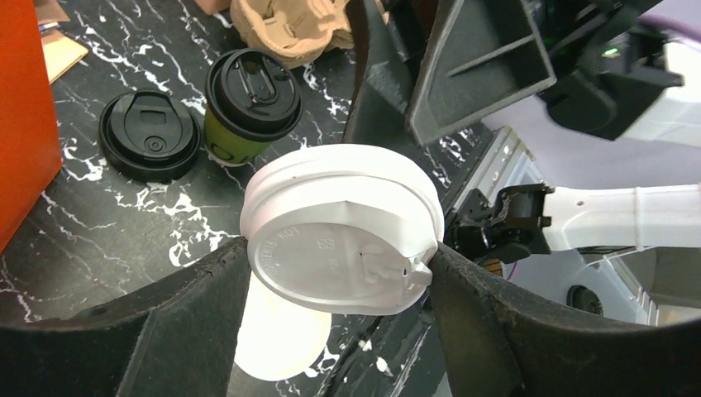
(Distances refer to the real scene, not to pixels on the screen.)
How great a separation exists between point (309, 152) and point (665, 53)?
28.1cm

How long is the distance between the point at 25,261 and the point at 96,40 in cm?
23.1

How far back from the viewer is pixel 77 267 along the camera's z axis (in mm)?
309

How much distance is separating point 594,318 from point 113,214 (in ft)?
1.233

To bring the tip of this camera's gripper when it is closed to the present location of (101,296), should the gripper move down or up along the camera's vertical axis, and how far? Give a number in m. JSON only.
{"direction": "down", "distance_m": 0.066}

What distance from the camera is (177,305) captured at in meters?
0.081

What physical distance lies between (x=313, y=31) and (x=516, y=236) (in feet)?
1.174

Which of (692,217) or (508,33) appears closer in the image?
(508,33)

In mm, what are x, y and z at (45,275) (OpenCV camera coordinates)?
(-252, 62, 297)

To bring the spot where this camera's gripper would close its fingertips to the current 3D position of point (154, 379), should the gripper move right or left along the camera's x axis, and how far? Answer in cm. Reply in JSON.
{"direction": "left", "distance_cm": 3.6}

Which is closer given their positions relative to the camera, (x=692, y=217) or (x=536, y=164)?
(x=692, y=217)

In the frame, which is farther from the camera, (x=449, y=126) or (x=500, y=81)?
(x=500, y=81)

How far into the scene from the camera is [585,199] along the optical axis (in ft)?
1.299

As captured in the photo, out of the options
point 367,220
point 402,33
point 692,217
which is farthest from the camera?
point 692,217

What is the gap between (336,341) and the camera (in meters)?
0.409

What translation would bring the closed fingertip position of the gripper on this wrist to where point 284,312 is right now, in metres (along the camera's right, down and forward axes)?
(-0.042, 0.065, 0.118)

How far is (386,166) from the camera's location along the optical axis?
118mm

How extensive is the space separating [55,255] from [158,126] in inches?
5.60

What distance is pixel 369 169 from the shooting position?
11.6 cm

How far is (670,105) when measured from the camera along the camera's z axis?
241 millimetres

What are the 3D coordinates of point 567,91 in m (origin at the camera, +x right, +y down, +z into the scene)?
(0.154, -0.076, 0.244)

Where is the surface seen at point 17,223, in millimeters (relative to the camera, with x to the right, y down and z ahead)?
(-267, 18, 289)

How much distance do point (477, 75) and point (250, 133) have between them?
7.94 inches

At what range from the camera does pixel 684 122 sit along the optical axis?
25.1 cm

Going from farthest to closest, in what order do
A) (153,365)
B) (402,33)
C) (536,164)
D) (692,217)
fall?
(536,164) → (692,217) → (402,33) → (153,365)

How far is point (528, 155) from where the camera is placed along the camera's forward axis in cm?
71.9

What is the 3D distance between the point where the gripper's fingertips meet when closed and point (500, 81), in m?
0.110
